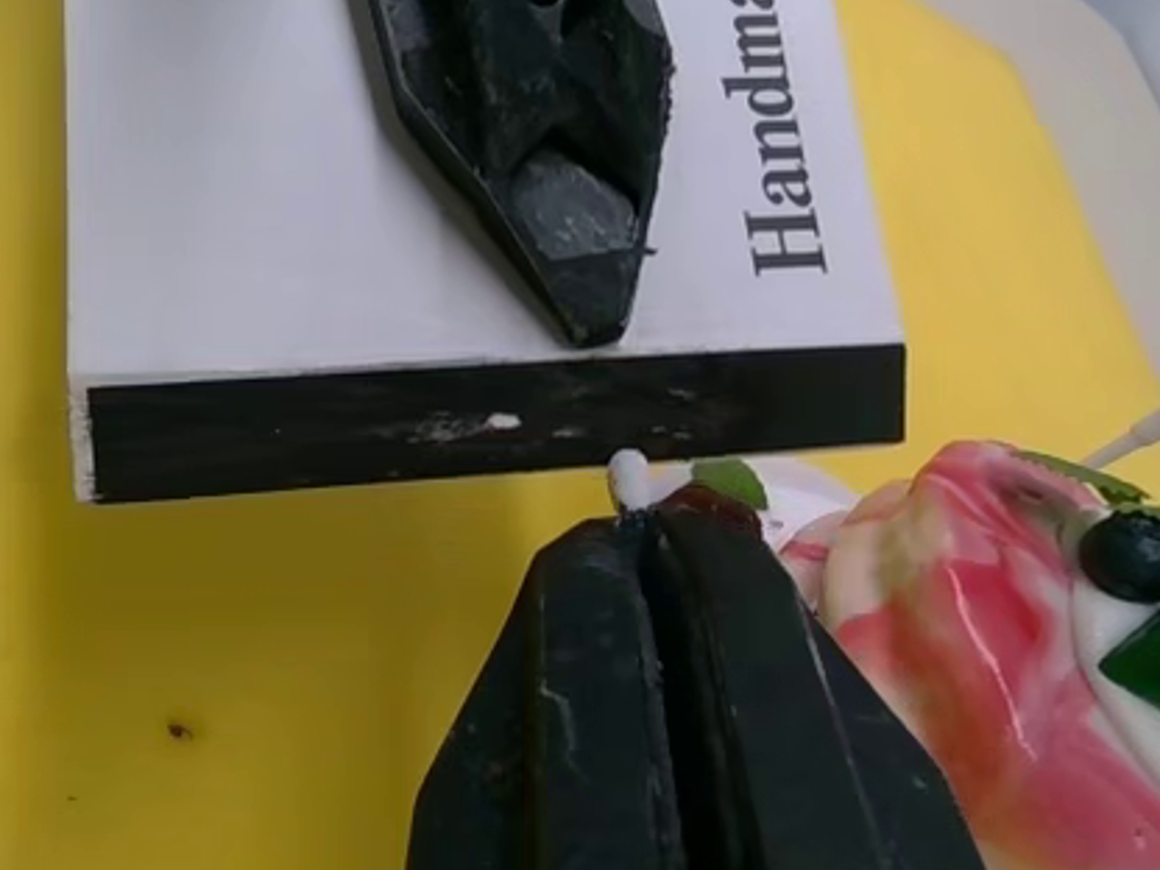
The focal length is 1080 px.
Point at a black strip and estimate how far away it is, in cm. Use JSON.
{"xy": [246, 436], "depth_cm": 10.1}
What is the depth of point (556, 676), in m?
0.070
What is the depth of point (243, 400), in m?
0.101
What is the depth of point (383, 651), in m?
0.166
